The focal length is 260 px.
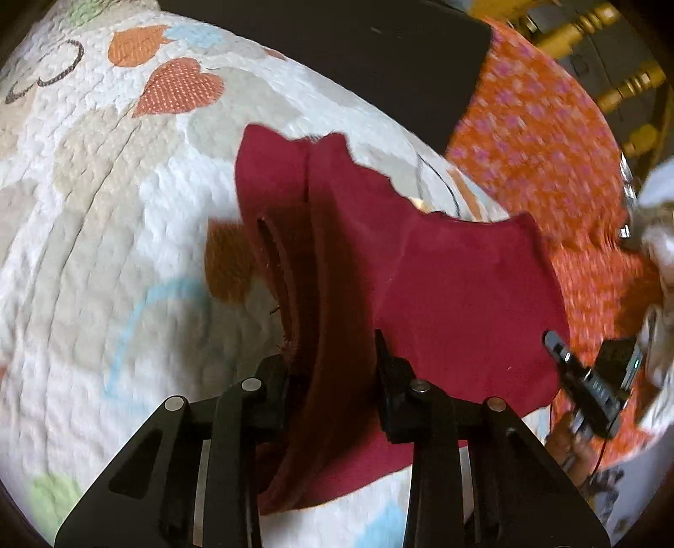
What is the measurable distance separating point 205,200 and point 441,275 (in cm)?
19.7

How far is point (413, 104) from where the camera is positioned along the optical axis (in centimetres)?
35.0

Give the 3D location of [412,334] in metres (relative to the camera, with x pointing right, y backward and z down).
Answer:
(0.053, -0.166, 0.039)

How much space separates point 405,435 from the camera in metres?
0.06

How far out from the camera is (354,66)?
30.0cm

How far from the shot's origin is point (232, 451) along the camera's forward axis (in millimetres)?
50

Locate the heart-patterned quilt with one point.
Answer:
(105, 202)

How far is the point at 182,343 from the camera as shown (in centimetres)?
13.7

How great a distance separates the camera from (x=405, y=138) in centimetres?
34.5

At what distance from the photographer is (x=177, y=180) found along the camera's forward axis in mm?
157

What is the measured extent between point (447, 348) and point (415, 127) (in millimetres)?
386

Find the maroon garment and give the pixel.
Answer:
(455, 287)

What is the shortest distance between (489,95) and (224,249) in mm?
460

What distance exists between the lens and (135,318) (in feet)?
0.40

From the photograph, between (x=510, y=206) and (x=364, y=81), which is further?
(x=510, y=206)

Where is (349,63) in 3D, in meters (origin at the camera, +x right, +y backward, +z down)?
(0.025, -0.295, -0.324)

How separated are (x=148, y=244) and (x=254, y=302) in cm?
8.5

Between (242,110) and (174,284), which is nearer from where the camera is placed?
(174,284)
